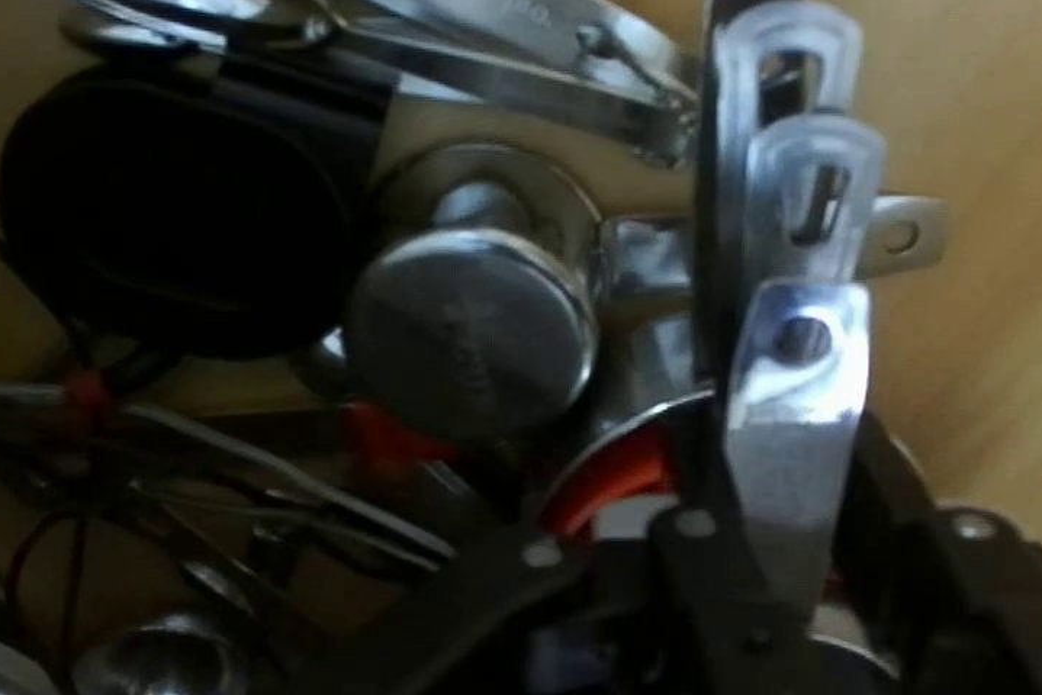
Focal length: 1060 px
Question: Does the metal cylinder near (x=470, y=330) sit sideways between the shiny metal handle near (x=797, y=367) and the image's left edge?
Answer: Yes

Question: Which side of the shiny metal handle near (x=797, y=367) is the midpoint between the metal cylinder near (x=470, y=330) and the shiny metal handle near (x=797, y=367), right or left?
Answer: Left

